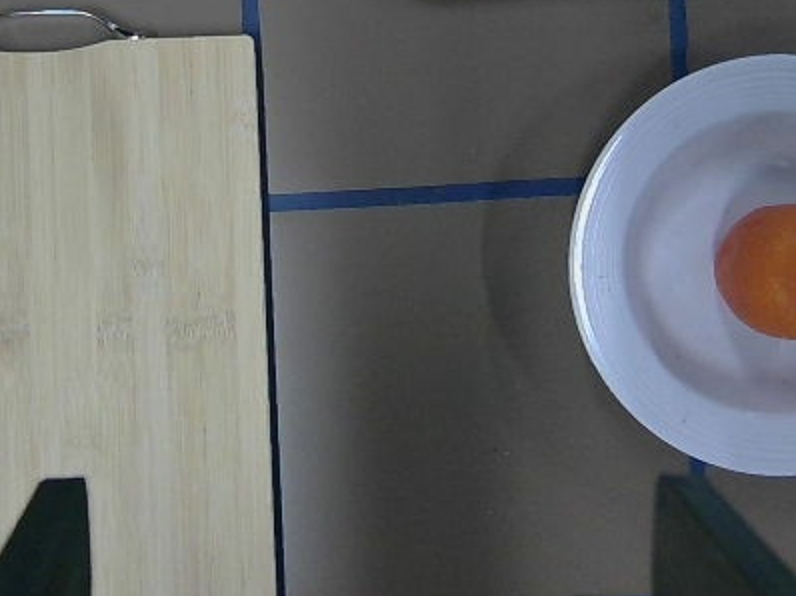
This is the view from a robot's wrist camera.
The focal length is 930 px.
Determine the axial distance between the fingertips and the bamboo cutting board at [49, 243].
0.359 m
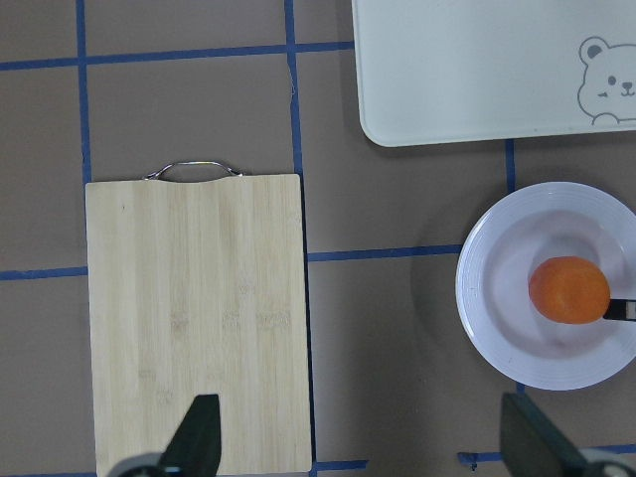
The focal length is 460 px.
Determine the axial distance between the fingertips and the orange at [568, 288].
0.300 m
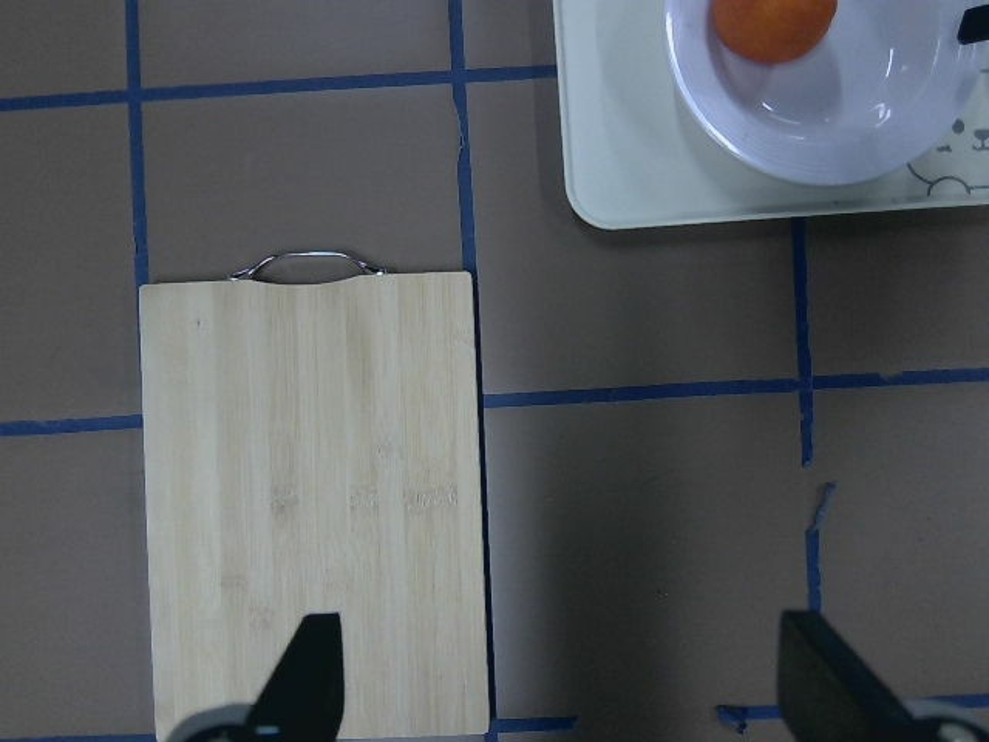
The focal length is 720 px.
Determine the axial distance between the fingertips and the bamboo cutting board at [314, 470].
0.354 m
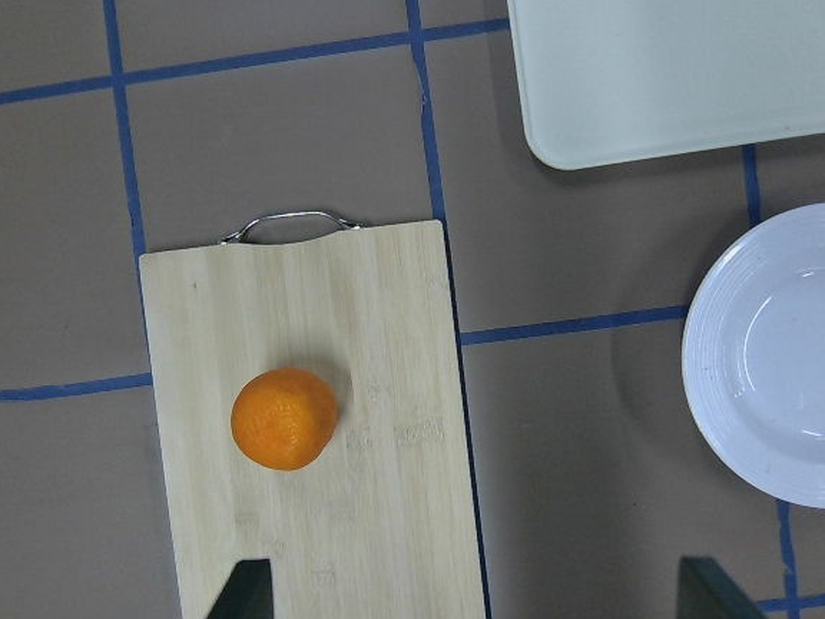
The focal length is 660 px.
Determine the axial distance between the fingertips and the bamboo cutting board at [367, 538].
0.353 m
